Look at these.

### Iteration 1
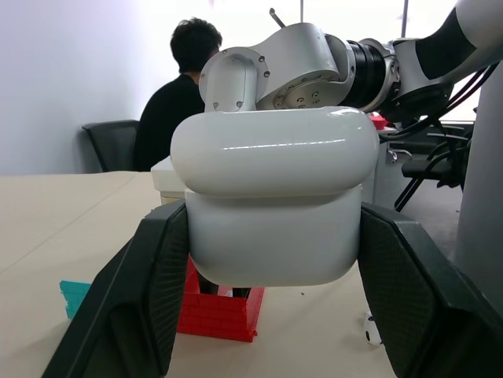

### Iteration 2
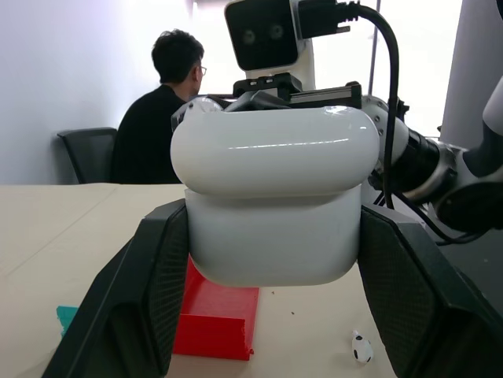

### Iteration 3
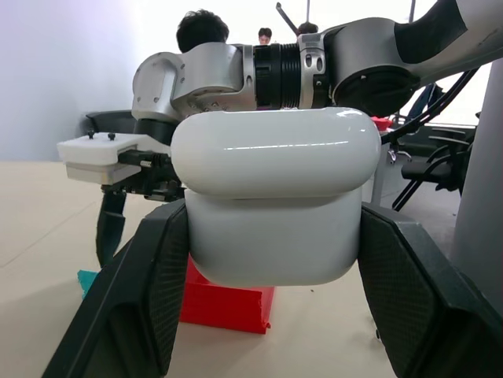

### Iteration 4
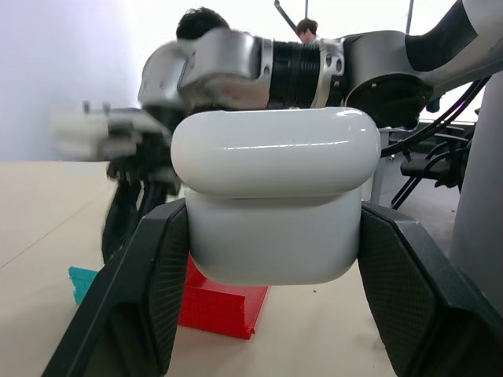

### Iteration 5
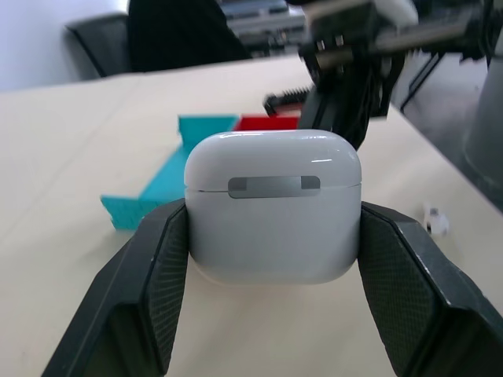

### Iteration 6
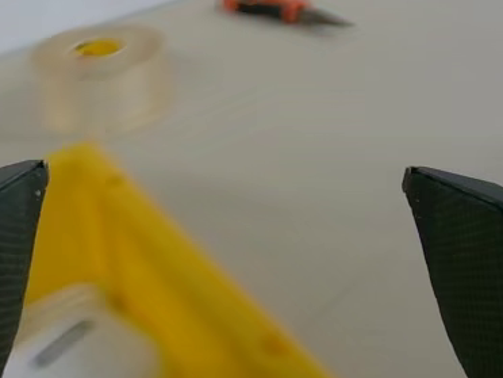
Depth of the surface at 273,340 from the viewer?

15.6 centimeters.

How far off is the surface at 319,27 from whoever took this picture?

That's 61.0 centimeters.

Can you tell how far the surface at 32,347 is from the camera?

It's 20.5 centimeters away.

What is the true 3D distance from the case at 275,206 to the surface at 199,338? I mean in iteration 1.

Estimated: 22.8 centimeters.

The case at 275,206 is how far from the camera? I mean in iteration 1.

The case at 275,206 sits about 8.4 centimeters away.

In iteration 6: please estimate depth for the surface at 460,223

Approximately 8.8 centimeters.

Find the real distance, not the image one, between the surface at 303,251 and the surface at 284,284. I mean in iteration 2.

The distance is about 1.3 centimeters.

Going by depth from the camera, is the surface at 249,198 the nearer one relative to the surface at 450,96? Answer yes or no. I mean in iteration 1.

yes

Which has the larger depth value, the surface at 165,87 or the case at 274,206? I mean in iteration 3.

My answer is the surface at 165,87.

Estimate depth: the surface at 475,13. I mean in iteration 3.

About 21.4 centimeters.

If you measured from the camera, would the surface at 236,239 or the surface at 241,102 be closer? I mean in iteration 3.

The surface at 236,239 is closest.

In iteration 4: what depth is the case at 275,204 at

It's 8.4 centimeters away.

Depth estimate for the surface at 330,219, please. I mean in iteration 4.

The depth is 8.4 centimeters.

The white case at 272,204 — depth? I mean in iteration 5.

Looks like 8.7 centimeters.

